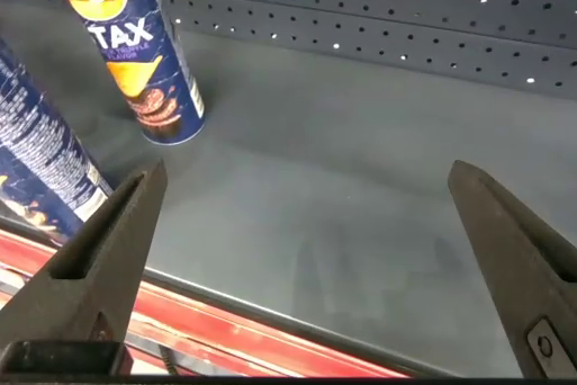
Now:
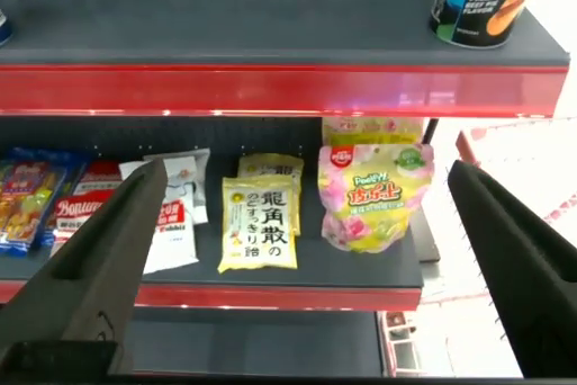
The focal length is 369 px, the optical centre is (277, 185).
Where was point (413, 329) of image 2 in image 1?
out of view
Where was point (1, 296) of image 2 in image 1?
hidden
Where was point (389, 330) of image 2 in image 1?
out of view
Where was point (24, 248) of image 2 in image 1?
hidden
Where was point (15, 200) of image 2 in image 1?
hidden
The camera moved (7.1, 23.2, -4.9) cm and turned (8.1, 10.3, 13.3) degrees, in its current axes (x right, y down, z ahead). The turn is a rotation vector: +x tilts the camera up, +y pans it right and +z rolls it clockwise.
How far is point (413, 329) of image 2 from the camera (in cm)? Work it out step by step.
Match in image 1: out of view, so can't triangulate
Depth by eye ≈ 96.6 cm
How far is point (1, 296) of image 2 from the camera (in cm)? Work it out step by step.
Match in image 1: hidden, so can't triangulate
Depth by eye ≈ 63.9 cm
